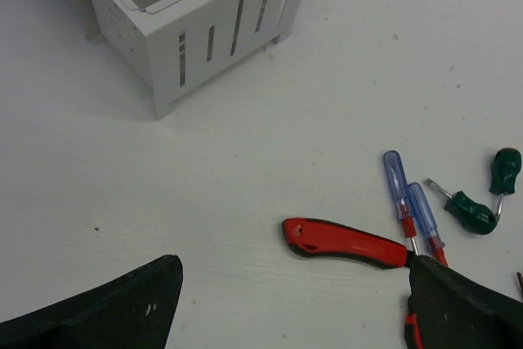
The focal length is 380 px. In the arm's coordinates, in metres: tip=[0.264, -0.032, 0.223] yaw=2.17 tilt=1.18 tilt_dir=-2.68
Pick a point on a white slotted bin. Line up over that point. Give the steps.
White slotted bin: at (180, 32)
Spot straight below the gripper: (229, 300)
Gap right in the image: about -0.060 m
Gap up in the image: about 0.192 m
Image right, in the arm's axes = (cos(yaw), sin(yaw)) = (cos(2.17), sin(2.17)) = (-0.564, 0.826)
Image up, in the arm's axes = (-sin(yaw), cos(yaw)) = (-0.826, -0.564)
Move = gap right * image right + gap up * image up = -0.060 * (-0.564, 0.826) + 0.192 * (-0.826, -0.564) = (-0.125, -0.158) m
Goal = tip + move = (0.264, -0.032) + (-0.125, -0.158) = (0.139, -0.190) m
Length of the move = sqrt((-0.125)^2 + (-0.158)^2) = 0.201 m
Lined up before the move (within 0.02 m)? 0.201 >= 0.02, so no
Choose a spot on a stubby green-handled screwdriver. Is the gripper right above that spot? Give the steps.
Stubby green-handled screwdriver: at (474, 215)
Spot straight below the gripper: (229, 300)
Gap right in the image: about 0.271 m
Gap up in the image: about 0.098 m
Image right, in the arm's axes = (cos(yaw), sin(yaw)) = (cos(2.17), sin(2.17)) = (-0.564, 0.826)
Image up, in the arm's axes = (-sin(yaw), cos(yaw)) = (-0.826, -0.564)
Move = gap right * image right + gap up * image up = 0.271 * (-0.564, 0.826) + 0.098 * (-0.826, -0.564) = (-0.234, 0.169) m
Goal = tip + move = (0.264, -0.032) + (-0.234, 0.169) = (0.030, 0.137) m
Length of the move = sqrt((-0.234)^2 + 0.169^2) = 0.289 m
Lined up (within 0.02 m)? 0.289 >= 0.02, so no
